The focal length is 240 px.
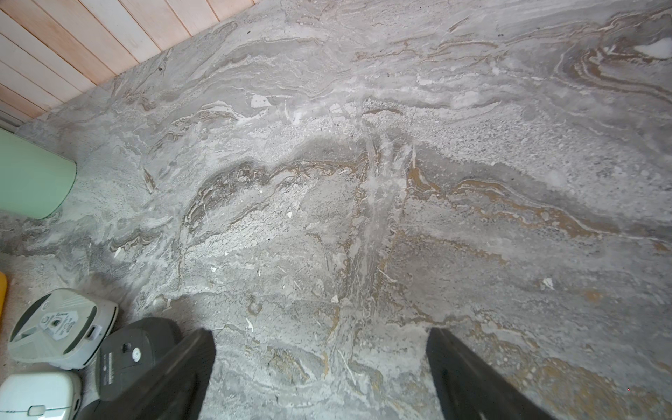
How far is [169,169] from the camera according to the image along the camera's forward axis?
321mm

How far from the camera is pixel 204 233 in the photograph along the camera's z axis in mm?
262

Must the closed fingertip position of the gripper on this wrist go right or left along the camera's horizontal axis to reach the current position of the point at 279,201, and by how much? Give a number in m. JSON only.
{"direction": "left", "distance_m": 0.046}

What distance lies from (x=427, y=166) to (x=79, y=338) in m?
0.358

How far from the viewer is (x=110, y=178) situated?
36.1cm

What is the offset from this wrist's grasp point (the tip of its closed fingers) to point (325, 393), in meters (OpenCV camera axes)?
(0.002, 0.077, 0.077)

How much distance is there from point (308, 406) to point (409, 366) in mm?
79

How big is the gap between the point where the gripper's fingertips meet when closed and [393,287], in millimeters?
103

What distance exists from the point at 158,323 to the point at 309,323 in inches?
5.21

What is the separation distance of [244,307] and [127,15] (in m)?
0.528

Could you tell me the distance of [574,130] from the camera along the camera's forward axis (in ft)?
0.589

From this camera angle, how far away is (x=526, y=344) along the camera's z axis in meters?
0.147

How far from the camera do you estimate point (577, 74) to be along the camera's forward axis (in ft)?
0.633

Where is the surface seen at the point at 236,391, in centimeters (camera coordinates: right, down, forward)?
(-7.0, 14.1, 19.3)

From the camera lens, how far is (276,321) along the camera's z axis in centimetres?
20.2

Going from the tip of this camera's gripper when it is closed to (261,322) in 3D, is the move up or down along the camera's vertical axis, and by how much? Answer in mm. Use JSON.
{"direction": "down", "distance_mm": 44}

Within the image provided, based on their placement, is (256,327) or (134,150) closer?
(256,327)

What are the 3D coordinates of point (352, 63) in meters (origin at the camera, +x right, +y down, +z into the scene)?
(0.036, -0.160, 0.280)

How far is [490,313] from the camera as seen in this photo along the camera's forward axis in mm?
158

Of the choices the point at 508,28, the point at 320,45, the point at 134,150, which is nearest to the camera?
the point at 508,28

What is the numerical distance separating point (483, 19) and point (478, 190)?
0.596ft

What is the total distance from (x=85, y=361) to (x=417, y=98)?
0.405m

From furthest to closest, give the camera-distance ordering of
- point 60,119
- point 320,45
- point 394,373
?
point 60,119
point 320,45
point 394,373

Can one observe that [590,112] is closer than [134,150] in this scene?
Yes

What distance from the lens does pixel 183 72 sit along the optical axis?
401 mm

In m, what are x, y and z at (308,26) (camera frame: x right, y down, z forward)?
(-0.019, -0.238, 0.332)
